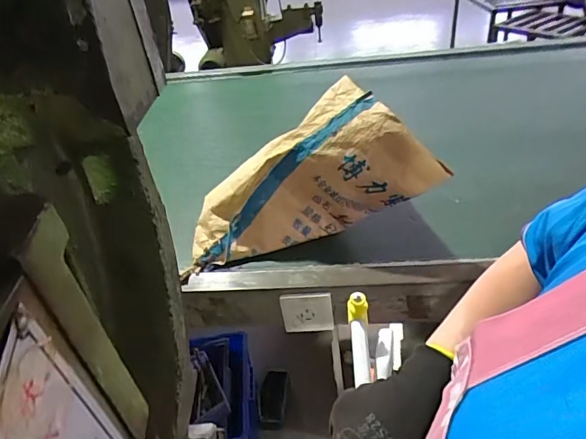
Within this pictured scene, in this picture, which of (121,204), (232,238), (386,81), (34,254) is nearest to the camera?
(34,254)

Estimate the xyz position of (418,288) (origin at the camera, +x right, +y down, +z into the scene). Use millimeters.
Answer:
(213, 117, 774)

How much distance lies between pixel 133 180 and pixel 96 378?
0.262ft

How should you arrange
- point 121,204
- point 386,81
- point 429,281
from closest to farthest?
1. point 121,204
2. point 429,281
3. point 386,81

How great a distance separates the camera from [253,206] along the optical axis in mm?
855

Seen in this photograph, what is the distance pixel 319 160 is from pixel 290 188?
0.261 feet

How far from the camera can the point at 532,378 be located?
0.21 m

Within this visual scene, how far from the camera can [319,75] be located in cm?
171.0

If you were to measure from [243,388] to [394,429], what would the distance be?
4.305 feet

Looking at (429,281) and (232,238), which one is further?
(232,238)

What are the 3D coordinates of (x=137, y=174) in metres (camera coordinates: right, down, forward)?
(-0.064, -0.018, 0.187)

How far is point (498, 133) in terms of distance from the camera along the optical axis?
1603 millimetres

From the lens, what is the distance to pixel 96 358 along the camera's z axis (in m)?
0.15

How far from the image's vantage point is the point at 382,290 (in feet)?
2.55

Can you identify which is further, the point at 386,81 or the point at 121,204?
the point at 386,81

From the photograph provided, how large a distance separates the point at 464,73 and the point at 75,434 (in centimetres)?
162.5

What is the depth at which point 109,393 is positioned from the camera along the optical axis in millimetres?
151

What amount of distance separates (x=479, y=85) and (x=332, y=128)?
0.96m

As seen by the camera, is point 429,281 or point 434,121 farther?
point 434,121

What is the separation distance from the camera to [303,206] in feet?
2.83

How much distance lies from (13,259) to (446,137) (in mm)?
1615

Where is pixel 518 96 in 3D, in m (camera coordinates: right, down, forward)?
(0.774, -0.423, 1.569)

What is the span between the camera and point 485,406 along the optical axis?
220mm
